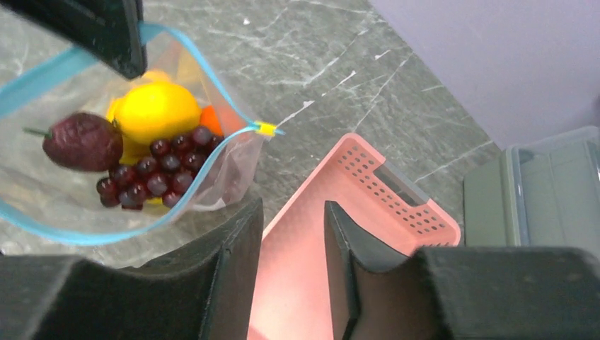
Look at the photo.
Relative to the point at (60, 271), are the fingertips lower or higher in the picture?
Higher

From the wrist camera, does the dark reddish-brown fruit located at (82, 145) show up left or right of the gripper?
Left

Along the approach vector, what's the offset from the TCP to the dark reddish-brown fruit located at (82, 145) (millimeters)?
100mm

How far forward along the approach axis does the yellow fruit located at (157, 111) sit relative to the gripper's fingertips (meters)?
0.154m

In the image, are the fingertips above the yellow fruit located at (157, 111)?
No

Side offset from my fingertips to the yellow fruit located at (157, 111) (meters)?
0.140m left

